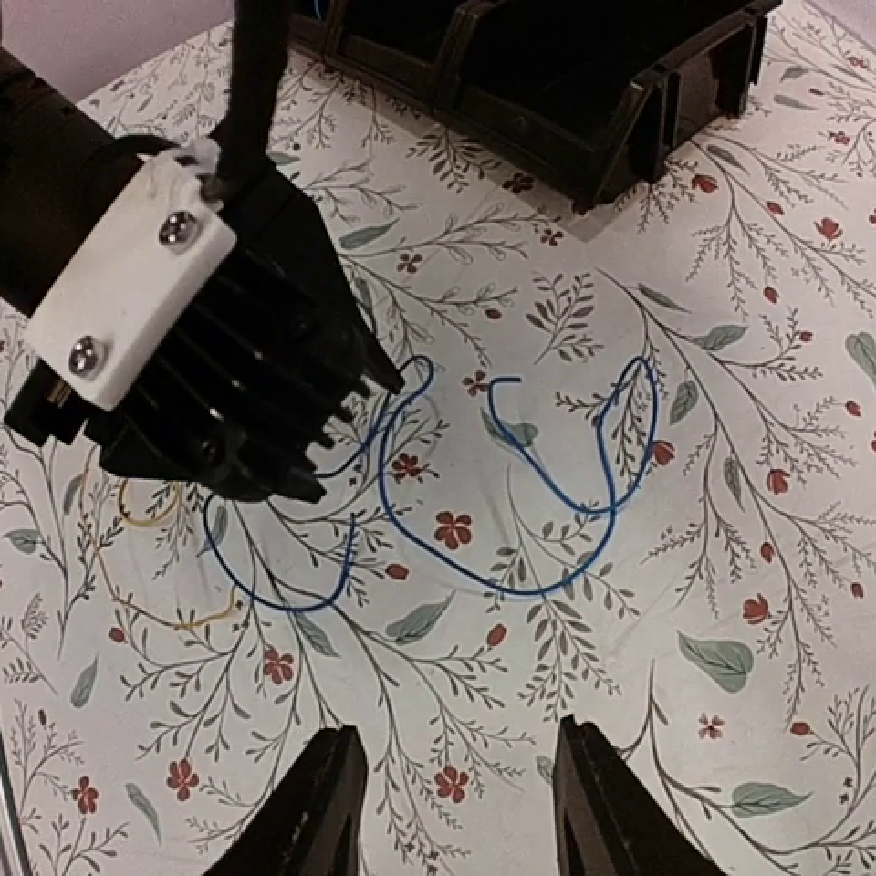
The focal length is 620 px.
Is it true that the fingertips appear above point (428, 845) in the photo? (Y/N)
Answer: Y.
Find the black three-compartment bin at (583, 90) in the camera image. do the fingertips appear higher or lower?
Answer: Lower.
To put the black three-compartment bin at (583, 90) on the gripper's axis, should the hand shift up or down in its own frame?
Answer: Up.
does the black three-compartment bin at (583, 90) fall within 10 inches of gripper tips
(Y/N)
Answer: N.
